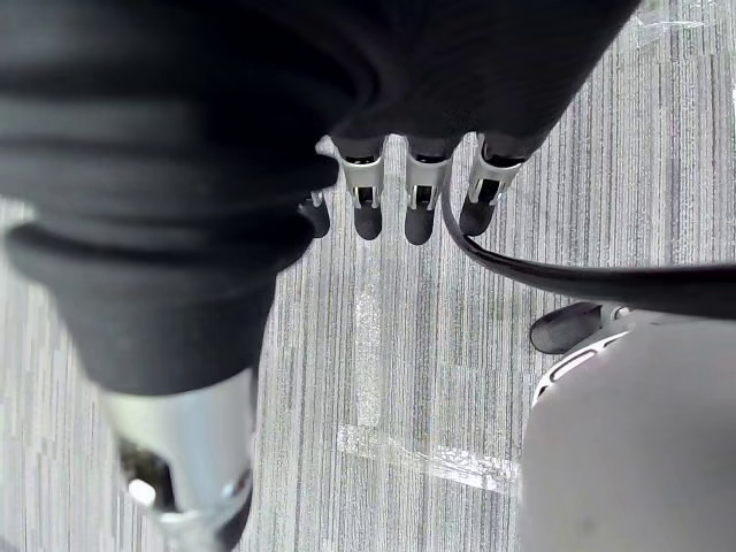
**Find the depth of pixel x=662, y=462.
(a) 7 centimeters
(b) 12 centimeters**
(b) 12 centimeters

**If I'm looking through this camera, how far away is pixel x=567, y=64?
(a) 54 centimeters
(b) 27 centimeters
(c) 14 centimeters
(d) 7 centimeters**
(d) 7 centimeters

**How far off is pixel x=697, y=487 from whoever took this picture?
(a) 7 centimeters
(b) 11 centimeters
(c) 5 centimeters
(d) 18 centimeters**
(b) 11 centimeters

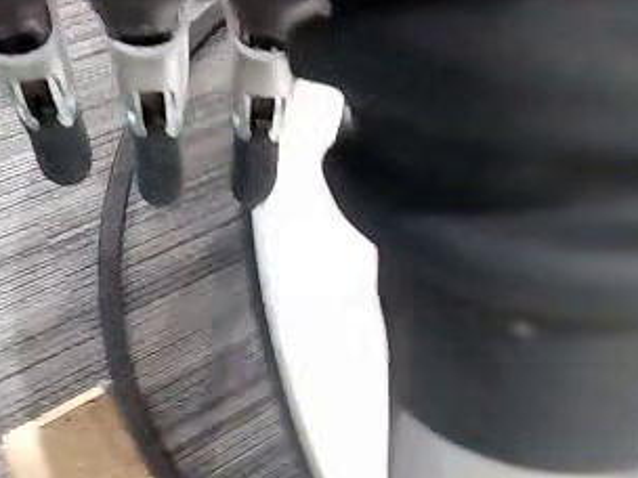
**Find the depth of pixel x=259, y=107.
(a) 10 centimeters
(b) 4 centimeters
(c) 6 centimeters
(d) 16 centimeters**
(d) 16 centimeters

**If I'm looking through this camera, how far away is pixel x=275, y=22?
(a) 10 centimeters
(b) 20 centimeters**
(a) 10 centimeters

**How far off is pixel x=32, y=346 from whoever took this picture?
(a) 100 centimeters
(b) 52 centimeters**
(b) 52 centimeters

